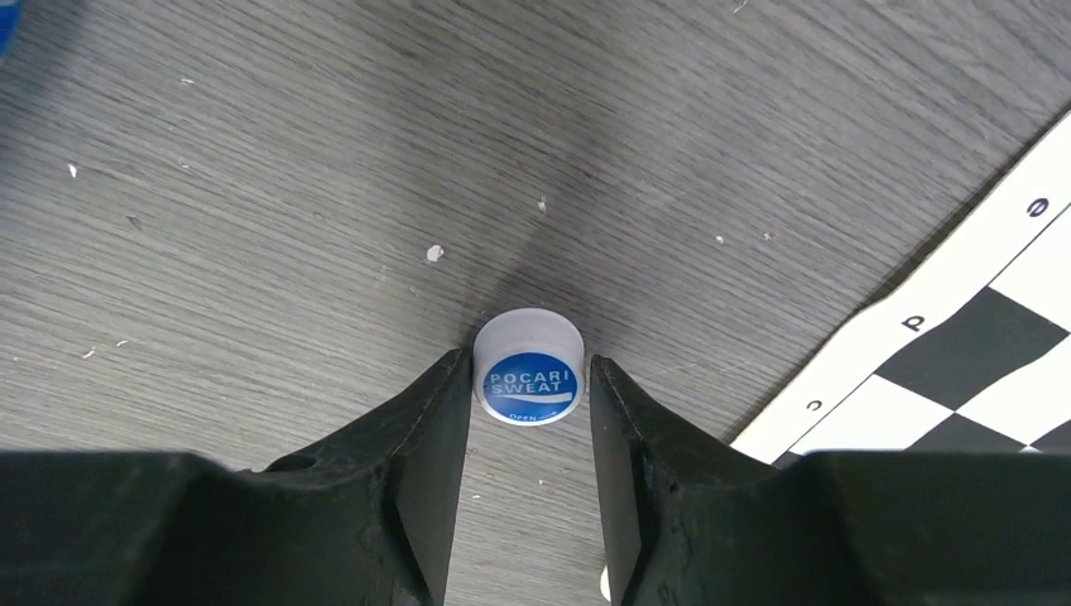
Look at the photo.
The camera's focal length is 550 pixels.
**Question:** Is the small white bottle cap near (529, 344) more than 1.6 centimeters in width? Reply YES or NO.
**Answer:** YES.

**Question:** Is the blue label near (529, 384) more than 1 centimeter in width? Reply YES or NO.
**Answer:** YES.

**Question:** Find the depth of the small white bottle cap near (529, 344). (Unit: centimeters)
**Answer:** About 13.6 centimeters.

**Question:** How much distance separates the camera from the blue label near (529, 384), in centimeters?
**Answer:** I'd say 13.7 centimeters.

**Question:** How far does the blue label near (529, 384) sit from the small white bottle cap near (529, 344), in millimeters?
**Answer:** I'd say 10 millimeters.

